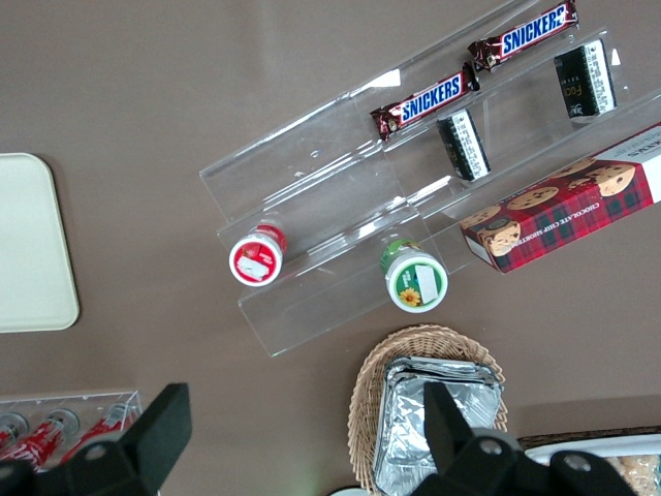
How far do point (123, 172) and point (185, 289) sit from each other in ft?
0.594

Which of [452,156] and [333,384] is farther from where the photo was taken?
[333,384]

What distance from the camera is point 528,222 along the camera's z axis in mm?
371

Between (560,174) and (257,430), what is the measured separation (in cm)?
56.1

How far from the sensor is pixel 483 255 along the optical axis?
42.0 cm

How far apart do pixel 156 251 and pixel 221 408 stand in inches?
10.40

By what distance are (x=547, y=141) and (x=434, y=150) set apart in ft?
0.496

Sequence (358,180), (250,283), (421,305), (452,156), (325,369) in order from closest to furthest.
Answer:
(421,305) < (250,283) < (452,156) < (358,180) < (325,369)

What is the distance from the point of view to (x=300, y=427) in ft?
2.132

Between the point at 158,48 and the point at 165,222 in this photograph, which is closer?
the point at 158,48

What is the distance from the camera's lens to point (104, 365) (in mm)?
624

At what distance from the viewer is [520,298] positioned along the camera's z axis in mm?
607

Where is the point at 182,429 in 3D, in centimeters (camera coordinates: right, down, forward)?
(-4.9, 5.9, 13.2)

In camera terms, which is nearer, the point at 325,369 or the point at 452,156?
the point at 452,156

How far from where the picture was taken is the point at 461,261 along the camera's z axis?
50.5cm

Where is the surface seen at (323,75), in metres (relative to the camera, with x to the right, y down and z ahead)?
(-0.017, -0.219, 0.531)

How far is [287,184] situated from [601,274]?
47.3cm

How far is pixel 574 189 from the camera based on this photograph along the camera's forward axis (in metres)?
0.380

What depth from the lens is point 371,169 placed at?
55.6 cm

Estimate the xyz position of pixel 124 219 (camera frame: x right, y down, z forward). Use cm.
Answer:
(-29.3, -3.5, 56.9)

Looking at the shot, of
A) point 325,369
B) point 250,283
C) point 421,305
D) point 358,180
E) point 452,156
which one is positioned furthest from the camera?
point 325,369

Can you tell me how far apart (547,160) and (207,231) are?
1.565ft

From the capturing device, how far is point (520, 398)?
0.650 m
